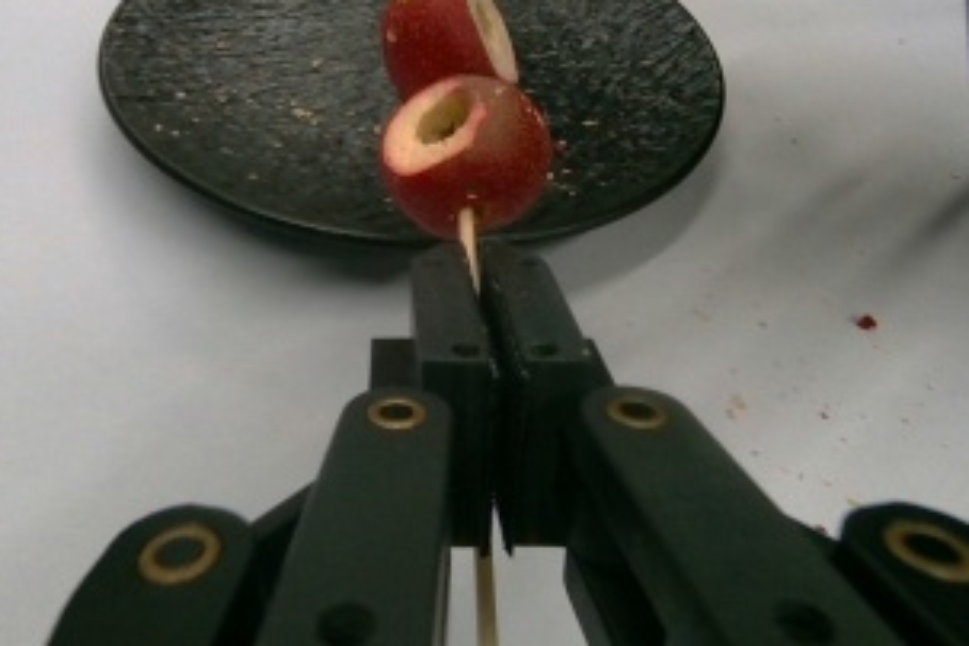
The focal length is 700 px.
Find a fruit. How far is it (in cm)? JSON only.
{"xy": [468, 145], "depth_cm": 10.9}
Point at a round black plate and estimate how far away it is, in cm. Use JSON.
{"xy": [241, 71], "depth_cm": 23.6}
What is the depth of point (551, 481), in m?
0.077
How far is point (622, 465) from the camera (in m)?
0.062
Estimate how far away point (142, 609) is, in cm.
5.1
